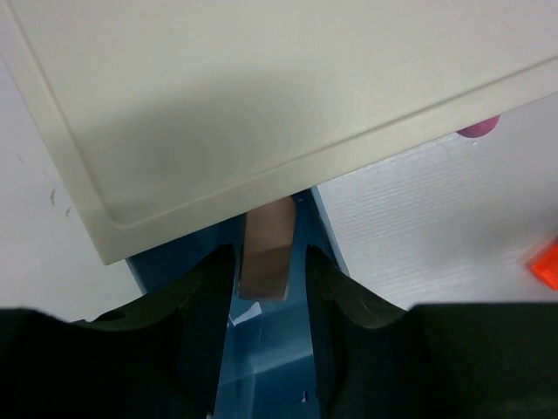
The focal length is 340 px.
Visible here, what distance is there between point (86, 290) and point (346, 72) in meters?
0.283

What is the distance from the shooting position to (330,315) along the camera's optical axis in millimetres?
78

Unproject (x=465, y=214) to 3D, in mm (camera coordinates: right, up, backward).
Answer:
(146, -4, -271)

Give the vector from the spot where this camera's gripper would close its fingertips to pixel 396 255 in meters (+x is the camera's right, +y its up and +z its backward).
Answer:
(0.099, -0.018, -0.128)

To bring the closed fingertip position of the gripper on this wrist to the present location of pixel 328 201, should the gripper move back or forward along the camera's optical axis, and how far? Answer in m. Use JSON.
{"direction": "forward", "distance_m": 0.122}

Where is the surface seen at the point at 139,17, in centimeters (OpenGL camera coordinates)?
(-4.3, 5.8, -10.3)

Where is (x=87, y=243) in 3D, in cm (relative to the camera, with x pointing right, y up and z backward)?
(-16.1, -2.7, -28.0)

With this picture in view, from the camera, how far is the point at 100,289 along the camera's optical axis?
0.942 feet

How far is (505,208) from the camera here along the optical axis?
0.884 ft

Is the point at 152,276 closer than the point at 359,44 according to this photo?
No

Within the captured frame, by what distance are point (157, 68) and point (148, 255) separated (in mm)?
69

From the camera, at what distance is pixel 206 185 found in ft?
0.365

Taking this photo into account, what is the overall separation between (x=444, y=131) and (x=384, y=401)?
86mm

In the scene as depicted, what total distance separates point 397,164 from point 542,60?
0.164 meters

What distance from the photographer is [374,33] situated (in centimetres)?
10.3

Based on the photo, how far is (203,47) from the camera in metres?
0.104

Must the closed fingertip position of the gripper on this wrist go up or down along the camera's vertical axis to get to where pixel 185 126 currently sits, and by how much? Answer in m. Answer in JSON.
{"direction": "up", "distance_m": 0.045}

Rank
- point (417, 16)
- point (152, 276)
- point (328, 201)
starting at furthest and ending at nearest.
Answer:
point (328, 201), point (152, 276), point (417, 16)

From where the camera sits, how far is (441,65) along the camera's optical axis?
0.103m

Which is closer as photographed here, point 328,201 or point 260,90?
point 260,90

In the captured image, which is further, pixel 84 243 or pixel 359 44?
pixel 84 243

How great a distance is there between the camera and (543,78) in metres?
0.103

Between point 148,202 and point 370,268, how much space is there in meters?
0.210

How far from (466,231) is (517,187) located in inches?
2.04

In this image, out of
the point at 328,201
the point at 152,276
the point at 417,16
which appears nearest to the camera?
the point at 417,16

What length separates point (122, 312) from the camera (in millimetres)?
76

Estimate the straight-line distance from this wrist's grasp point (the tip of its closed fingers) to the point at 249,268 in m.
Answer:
0.011
